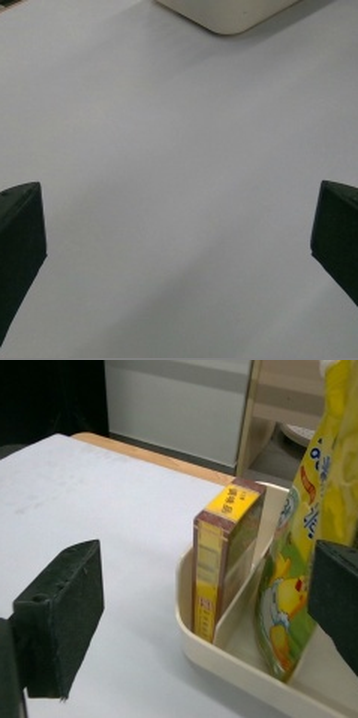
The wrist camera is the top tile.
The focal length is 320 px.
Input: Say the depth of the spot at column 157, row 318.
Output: About 5.8in.
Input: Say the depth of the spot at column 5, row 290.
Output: About 2.7in.
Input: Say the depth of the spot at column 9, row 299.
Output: About 2.8in.
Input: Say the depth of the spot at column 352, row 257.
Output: About 3.4in.
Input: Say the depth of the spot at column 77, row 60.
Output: About 11.1in.
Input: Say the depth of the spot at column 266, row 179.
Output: About 7.4in.
